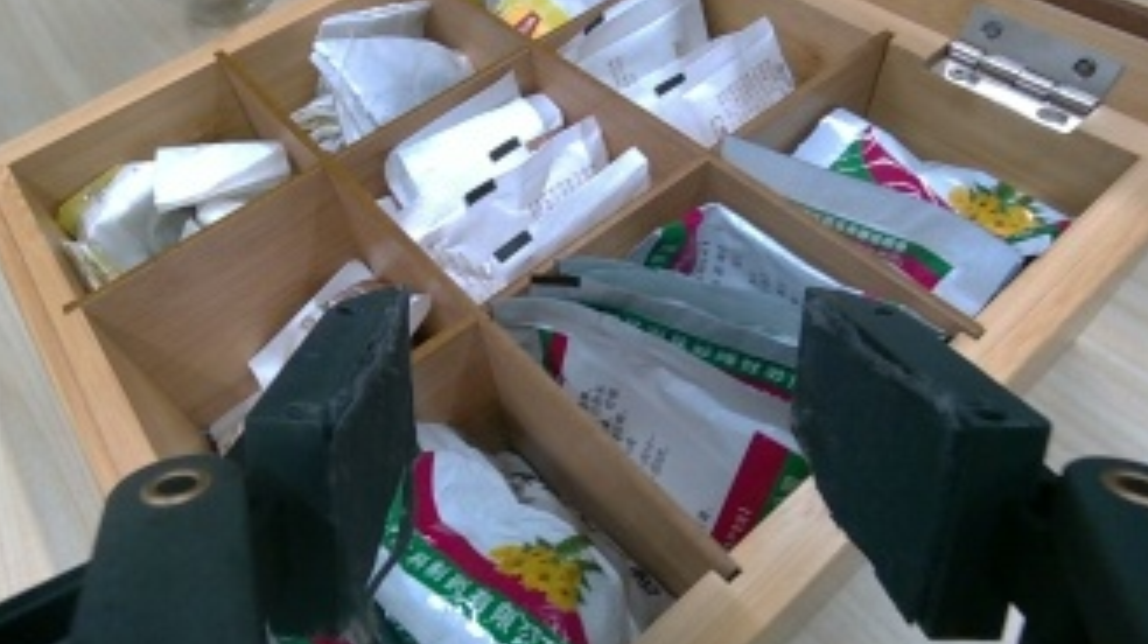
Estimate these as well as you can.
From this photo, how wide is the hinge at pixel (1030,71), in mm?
20 mm.
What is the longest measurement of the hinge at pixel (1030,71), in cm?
4 cm.
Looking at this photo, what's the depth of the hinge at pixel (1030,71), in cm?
19 cm.
